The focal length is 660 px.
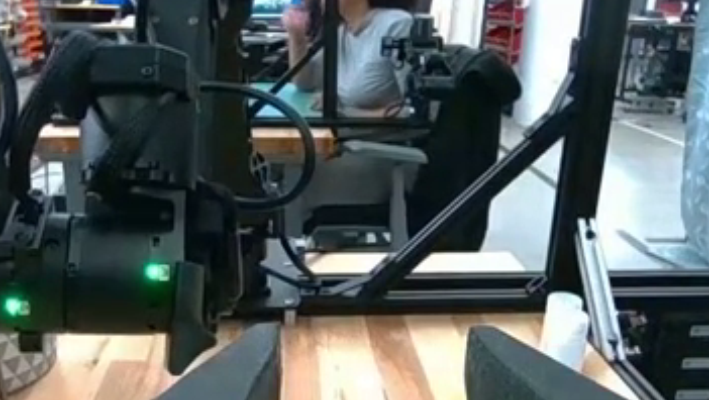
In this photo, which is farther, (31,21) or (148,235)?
(31,21)

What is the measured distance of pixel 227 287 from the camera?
323mm

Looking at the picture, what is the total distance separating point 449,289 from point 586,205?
0.584 ft

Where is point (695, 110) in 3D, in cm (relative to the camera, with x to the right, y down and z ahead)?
(145.1, -37.9, 286.9)

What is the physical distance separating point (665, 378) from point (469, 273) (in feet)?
0.860

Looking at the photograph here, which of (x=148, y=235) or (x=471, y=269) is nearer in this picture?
(x=148, y=235)

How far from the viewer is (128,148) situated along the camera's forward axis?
28.0 centimetres

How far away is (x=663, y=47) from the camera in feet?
16.920

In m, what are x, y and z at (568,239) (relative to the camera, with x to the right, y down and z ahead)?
(0.233, 0.044, 0.723)

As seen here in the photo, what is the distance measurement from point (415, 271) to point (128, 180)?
558mm

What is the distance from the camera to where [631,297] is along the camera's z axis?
2.480ft

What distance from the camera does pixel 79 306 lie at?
26.9 centimetres

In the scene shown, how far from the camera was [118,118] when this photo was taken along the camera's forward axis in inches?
11.42

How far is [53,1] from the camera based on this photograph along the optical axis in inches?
193.65

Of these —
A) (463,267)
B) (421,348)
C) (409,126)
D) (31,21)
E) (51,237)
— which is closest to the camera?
(51,237)

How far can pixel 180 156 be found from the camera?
295 mm

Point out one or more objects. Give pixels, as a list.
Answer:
- person (362,15)

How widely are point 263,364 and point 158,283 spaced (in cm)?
20.6
